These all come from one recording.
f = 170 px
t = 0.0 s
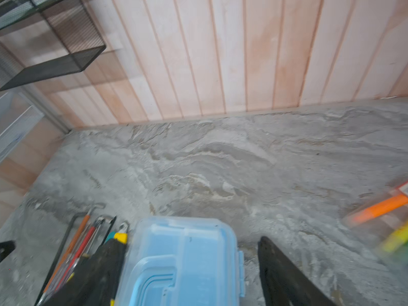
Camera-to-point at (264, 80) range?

The range from the camera to the point at (264, 80) is 472 mm.

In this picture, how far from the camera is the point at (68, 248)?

The estimated depth of the point at (68, 248) from the camera is 378 mm.

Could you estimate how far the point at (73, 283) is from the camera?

Relative to the camera, the point at (73, 283) sits at a depth of 60 mm.

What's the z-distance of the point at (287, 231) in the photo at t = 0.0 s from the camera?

From where the picture was taken, the point at (287, 231) in the photo at t = 0.0 s is about 327 mm away.

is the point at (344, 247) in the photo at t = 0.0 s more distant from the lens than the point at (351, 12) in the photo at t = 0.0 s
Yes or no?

no

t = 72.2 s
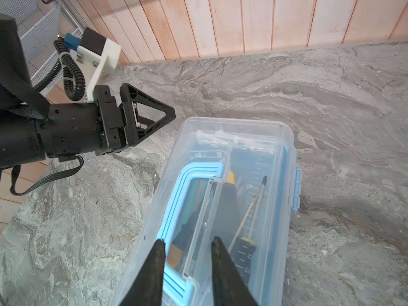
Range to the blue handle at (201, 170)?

By my estimate, the blue handle at (201, 170) is 199 mm from the camera.

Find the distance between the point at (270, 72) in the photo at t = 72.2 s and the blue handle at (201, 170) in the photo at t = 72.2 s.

In the real scene, the point at (270, 72) in the photo at t = 72.2 s and the blue handle at (201, 170) in the photo at t = 72.2 s are separated by 321 mm, point to point.

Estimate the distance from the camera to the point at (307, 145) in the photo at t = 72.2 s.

The photo places the point at (307, 145) in the photo at t = 72.2 s at a depth of 309 mm.

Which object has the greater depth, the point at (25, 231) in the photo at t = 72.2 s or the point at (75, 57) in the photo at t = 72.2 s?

Of the point at (25, 231) in the photo at t = 72.2 s and the point at (75, 57) in the photo at t = 72.2 s, the one farther from the camera is the point at (25, 231) in the photo at t = 72.2 s.

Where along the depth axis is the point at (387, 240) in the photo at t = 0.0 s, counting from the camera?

The photo places the point at (387, 240) in the photo at t = 0.0 s at a depth of 291 mm.

